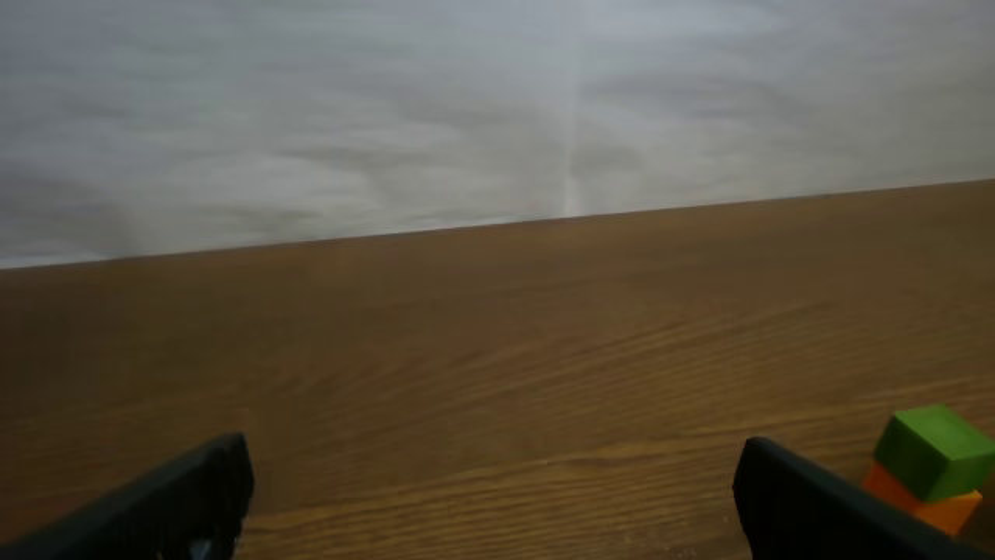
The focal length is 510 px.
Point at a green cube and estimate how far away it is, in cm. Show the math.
Pixel: (935, 451)
Endpoints: (909, 488), (960, 418)
Size in pixels = sqrt((960 - 909)^2 + (488 - 418)^2) = 87 px
Physical size ≈ 3.7 cm
Distance = focal length * physical size / size in pixels = 510 * 3.7 / 87 = 21.7 cm
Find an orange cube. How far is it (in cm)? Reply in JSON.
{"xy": [949, 512], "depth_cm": 21.9}
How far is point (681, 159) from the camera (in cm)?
68.1
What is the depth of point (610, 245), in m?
0.60
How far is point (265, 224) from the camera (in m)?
0.60
